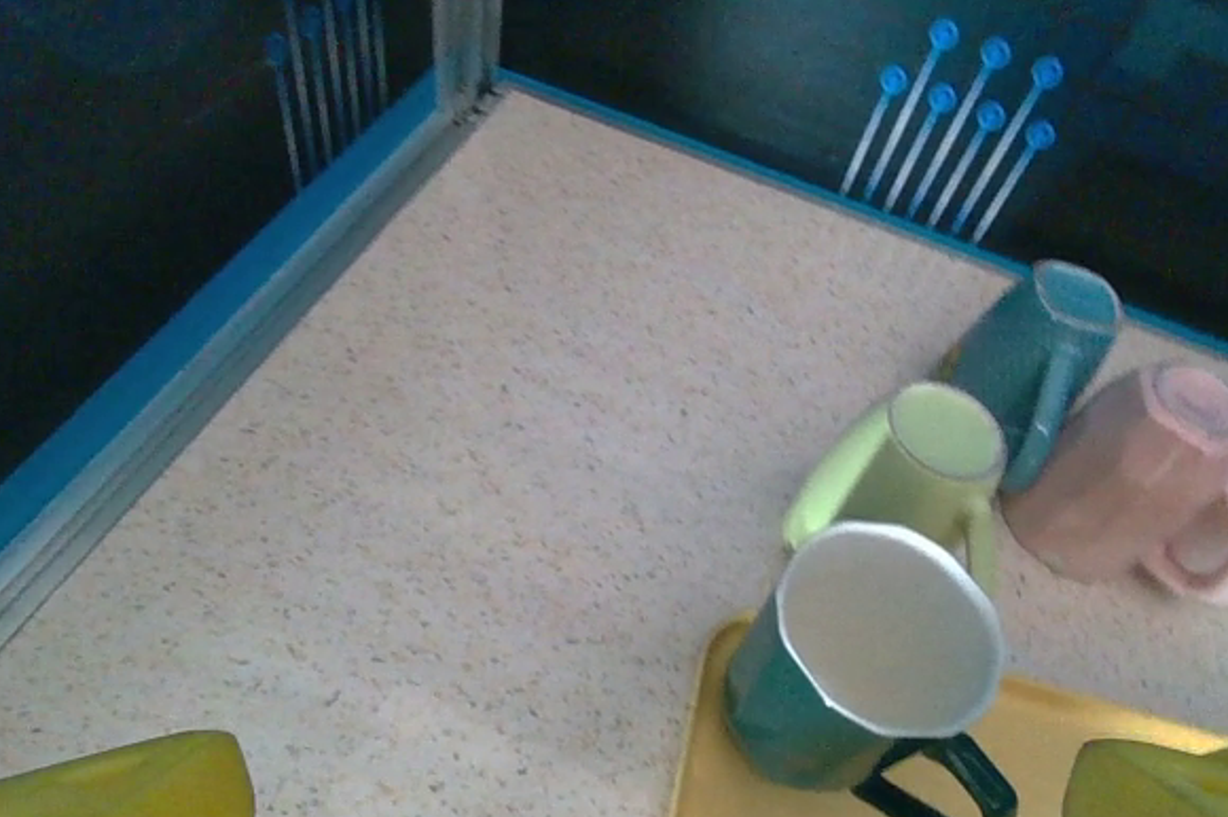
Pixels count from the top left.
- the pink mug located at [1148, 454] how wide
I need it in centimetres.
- 7.7 centimetres
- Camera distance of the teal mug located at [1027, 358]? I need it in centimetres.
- Depth: 44.4 centimetres.
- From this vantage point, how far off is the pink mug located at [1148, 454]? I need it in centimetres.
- About 39.5 centimetres.
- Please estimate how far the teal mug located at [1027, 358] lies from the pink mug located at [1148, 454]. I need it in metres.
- Best guess: 0.081 metres.
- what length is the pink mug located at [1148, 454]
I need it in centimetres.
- 12.6 centimetres, roughly.
